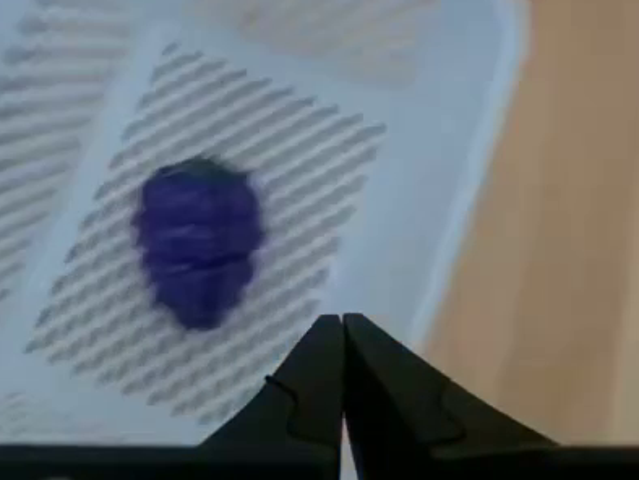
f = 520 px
Prompt: Can you estimate how wide the dark purple lumpy produce actually is (m)? No need to be exact.
Response: Around 0.04 m

Prompt: Actual length of the dark purple lumpy produce, please. Use m. No need to be exact.
Response: Around 0.06 m

Prompt: Which is the closer of the two, the white basket or the dark purple lumpy produce?
Response: The dark purple lumpy produce

